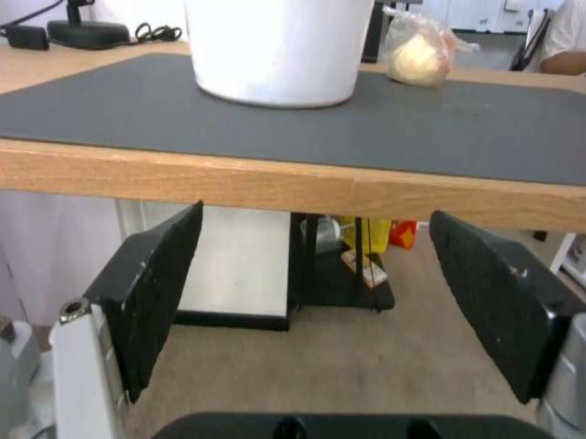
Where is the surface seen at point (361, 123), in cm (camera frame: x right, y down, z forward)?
(6.8, -7.1, 28.8)

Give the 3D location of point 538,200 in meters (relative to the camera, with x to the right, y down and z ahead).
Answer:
(0.172, -0.010, 0.203)

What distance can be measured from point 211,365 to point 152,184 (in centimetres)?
92.5

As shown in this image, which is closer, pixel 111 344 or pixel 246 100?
pixel 111 344

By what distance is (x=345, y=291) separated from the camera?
1.223 meters

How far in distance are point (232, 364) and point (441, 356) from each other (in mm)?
786

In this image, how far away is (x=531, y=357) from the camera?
7.8 cm

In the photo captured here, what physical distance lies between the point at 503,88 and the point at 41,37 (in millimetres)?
791

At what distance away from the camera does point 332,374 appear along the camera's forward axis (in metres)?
1.040

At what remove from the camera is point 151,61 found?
0.477 meters

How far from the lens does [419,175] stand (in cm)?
21.1

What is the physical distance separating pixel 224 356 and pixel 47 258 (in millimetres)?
655

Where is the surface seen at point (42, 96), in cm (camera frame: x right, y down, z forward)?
(-24.2, -9.1, 28.6)

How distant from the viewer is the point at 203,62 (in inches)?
11.81

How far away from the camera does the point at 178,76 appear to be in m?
0.399

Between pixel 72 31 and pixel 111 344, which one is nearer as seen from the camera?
pixel 111 344

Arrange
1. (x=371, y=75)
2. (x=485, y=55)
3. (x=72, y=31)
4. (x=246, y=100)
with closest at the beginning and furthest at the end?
(x=246, y=100), (x=371, y=75), (x=72, y=31), (x=485, y=55)

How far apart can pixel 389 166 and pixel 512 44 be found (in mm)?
3482

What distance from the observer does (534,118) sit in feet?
1.180

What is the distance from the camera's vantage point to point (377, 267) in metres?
1.323

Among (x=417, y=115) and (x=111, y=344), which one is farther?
(x=417, y=115)

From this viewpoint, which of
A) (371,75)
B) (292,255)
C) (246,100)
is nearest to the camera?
(246,100)

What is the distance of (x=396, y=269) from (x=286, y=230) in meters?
0.701
